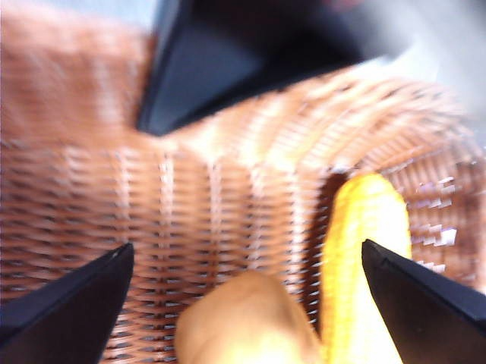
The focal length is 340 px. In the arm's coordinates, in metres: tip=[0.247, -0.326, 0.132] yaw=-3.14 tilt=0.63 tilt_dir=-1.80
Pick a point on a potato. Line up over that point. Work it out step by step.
Potato: pixel (244, 322)
Where the gripper would land: (230, 258)
Offset right in the picture ≈ -0.003 m
Offset up in the picture ≈ -0.024 m
Picture right, in the arm's axes = (cos(yaw), sin(yaw)) = (cos(-3.14), sin(-3.14)) = (-1.000, -0.002)
Picture up, in the arm's axes = (-sin(yaw), cos(yaw)) = (0.002, -1.000)
Move = offset right × picture right + offset up × picture up = -0.003 × (-1.000, -0.002) + (-0.024) × (0.002, -1.000) = (0.003, 0.024) m
Target = tip + move = (0.247, -0.326) + (0.003, 0.024) = (0.250, -0.302) m
Distance to move = √(0.003² + 0.024²) = 0.024 m
Lined up before the move (within 0.02 m)? 0.024 ≥ 0.02, so no
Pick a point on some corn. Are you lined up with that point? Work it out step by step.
Corn: pixel (365, 211)
Where the gripper would land: (230, 258)
Offset right in the picture ≈ 0.077 m
Offset up in the picture ≈ 0.027 m
Picture right, in the arm's axes = (cos(yaw), sin(yaw)) = (cos(-3.14), sin(-3.14)) = (-1.000, -0.002)
Picture up, in the arm's axes = (-sin(yaw), cos(yaw)) = (0.002, -1.000)
Move = offset right × picture right + offset up × picture up = 0.077 × (-1.000, -0.002) + 0.027 × (0.002, -1.000) = (-0.077, -0.027) m
Target = tip + move = (0.247, -0.326) + (-0.077, -0.027) = (0.170, -0.353) m
Distance to move = √((-0.077)² + (-0.027)²) = 0.082 m
Lined up (within 0.02 m)? 0.082 ≥ 0.02, so no
